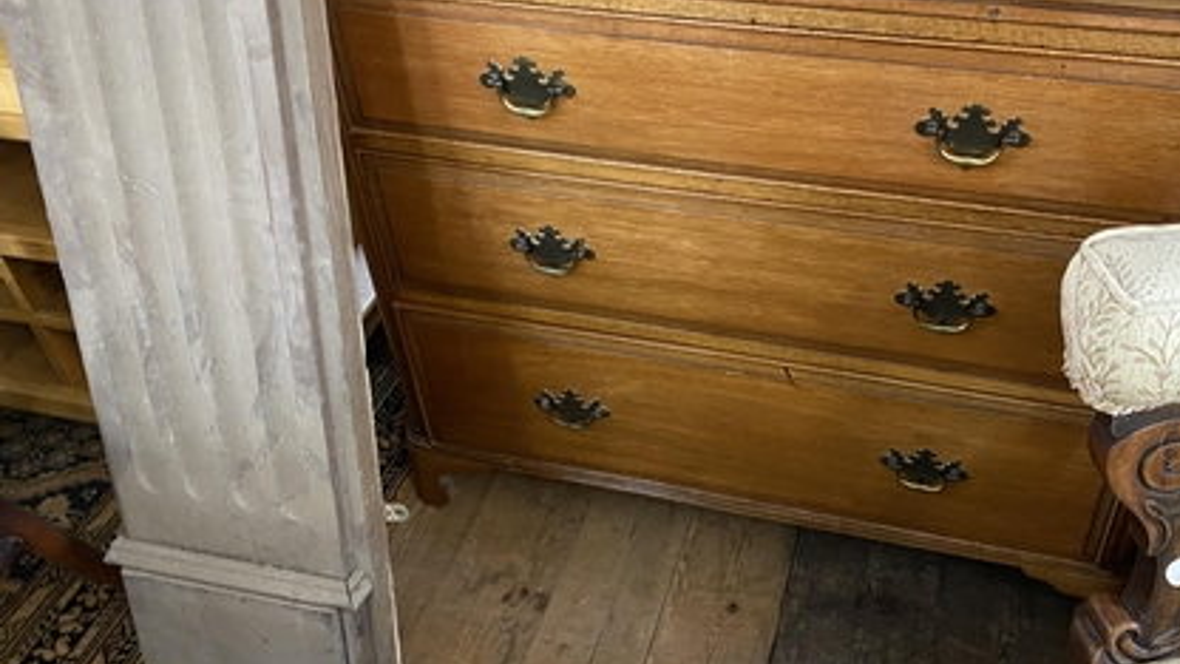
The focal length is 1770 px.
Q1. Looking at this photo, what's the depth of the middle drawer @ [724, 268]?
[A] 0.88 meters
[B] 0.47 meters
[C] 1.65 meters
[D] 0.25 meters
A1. C

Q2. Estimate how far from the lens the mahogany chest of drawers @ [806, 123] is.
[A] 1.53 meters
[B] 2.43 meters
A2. A

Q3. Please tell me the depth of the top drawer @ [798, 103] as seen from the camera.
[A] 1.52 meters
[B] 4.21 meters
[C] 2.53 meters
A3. A

